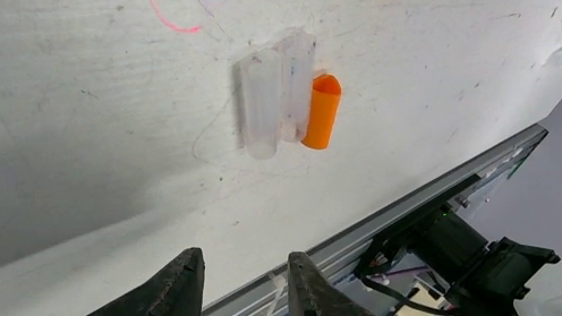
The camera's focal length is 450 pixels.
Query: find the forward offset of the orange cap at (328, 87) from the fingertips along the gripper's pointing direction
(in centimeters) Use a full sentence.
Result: The approach depth from the fingertips to the orange cap at (328, 87) is about 6.1 centimeters.
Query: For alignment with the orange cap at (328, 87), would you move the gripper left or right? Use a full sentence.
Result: Aligning the TCP with the orange cap at (328, 87) requires a shift to the right.
